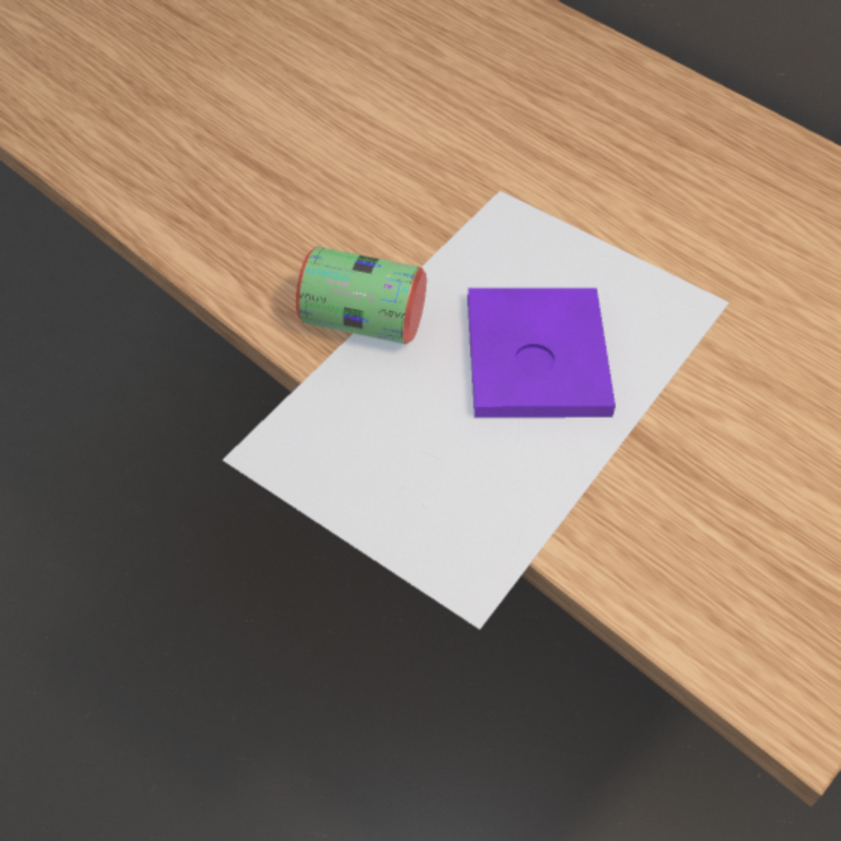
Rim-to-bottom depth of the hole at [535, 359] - 0.5 centimeters
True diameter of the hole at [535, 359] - 3.8 centimeters
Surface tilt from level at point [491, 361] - 0°
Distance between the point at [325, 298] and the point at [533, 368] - 20.4 centimeters
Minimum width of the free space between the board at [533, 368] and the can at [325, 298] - 4.2 centimeters
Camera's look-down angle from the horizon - 53°
